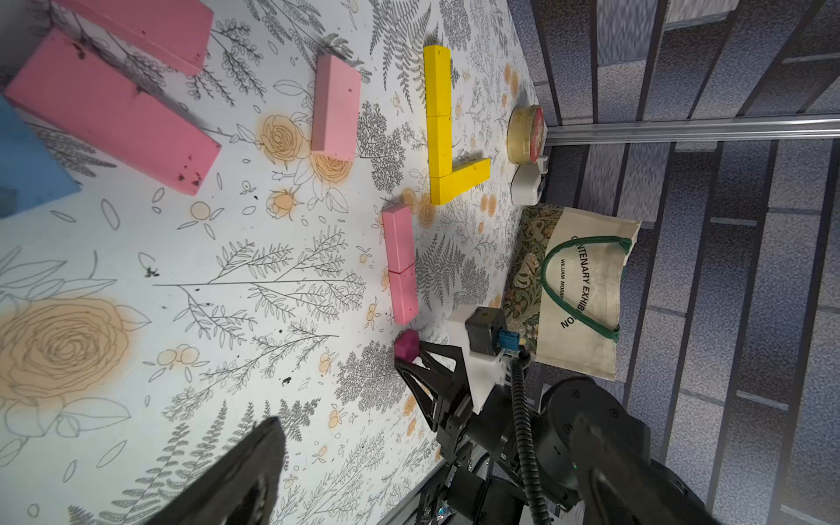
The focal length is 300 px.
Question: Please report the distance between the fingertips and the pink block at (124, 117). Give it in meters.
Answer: 0.166 m

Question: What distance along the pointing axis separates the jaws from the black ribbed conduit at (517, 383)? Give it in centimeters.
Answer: 9.9 cm

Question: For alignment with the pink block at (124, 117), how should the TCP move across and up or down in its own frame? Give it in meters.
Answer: left by 0.124 m; up by 0.083 m

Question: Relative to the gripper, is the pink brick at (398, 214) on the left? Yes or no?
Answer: yes

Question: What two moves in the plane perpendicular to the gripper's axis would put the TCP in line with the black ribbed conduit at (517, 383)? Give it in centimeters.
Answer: right by 7.2 cm; down by 9.2 cm

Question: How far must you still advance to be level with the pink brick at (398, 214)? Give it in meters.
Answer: 0.209 m

